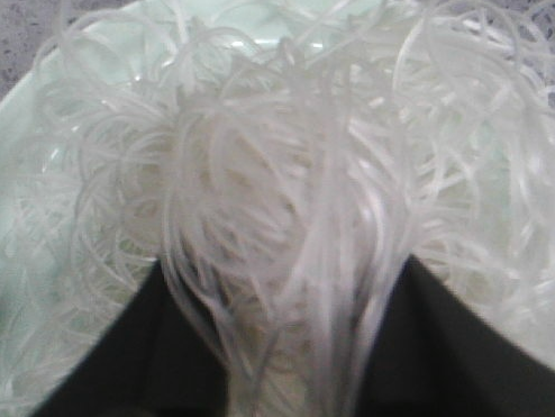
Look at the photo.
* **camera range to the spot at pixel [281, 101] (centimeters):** 11.6
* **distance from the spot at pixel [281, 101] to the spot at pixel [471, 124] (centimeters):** 5.9
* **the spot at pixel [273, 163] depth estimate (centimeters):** 10.8
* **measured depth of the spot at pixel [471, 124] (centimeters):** 14.5
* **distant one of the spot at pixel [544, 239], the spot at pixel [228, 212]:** spot at pixel [544, 239]
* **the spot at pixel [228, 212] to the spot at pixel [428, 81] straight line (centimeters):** 7.2
